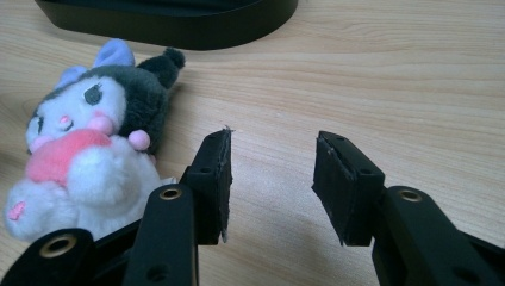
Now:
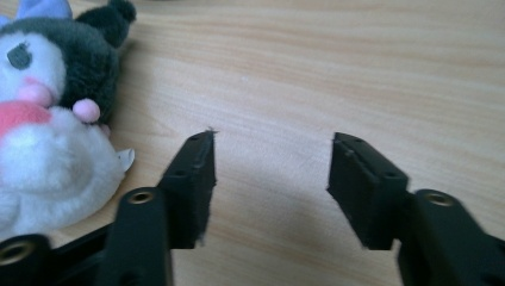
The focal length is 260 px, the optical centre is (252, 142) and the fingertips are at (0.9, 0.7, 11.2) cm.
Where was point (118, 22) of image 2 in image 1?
[170, 67]
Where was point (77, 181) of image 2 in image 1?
[127, 199]
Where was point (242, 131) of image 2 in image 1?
[276, 163]
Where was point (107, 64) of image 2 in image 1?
[159, 101]
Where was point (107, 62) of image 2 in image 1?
[159, 99]
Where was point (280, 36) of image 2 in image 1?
[313, 76]
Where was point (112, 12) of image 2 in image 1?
[166, 60]
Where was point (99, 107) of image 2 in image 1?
[149, 137]
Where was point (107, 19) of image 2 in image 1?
[162, 66]
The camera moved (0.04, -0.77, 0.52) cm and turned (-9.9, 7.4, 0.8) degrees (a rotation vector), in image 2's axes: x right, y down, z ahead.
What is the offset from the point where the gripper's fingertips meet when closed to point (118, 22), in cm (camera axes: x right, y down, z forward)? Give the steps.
In image 1: (170, 67)
Lens distortion: small, but the point shifts too little to triangulate reliably
Estimated depth ≈ 13.8 cm
Right of the camera ≈ -7.2 cm
Down from the camera ≈ -6.5 cm
From the fingertips = (right, down, depth) − fingertips = (-7.2, -6.5, 13.8) − (0.9, 0.7, 11.2) = (-8.1, -7.2, 2.6) cm
Would the fingertips close on that exact spot? no
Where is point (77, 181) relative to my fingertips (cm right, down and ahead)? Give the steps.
In image 1: (127, 199)
Lens distortion: small
Corrected for the turn = (127, 199) rotated by (9.9, -7.4, -0.8) degrees = (87, 158)
Parallax in y = 158 − 181 = -23 px
Pixels from centre = 158 − 142 = 16 px
Depth = (focal length × move down − pixels from centre × move ahead) / parallax = (260 × (-0.77) − 16 × 0.52) / (-23) = (-200.2 − 8.32) / (-23) = -208.52 / (-23) = 9.1 cm
Right of the camera = (x − centre x) × depth / focal length = (77 − 252) × 9.1 / 260 = -6.1 cm
Down from the camera = (y − centre y) × depth / focal length = (181 − 142) × 9.1 / 260 = 1.4 cm
From the fingertips = (right, down, depth) − fingertips = (-6.1, 1.4, 9.1) − (0.9, 0.7, 11.2) = (-7.0, 0.7, -2.1) cm
Would the fingertips close on that exact spot? no
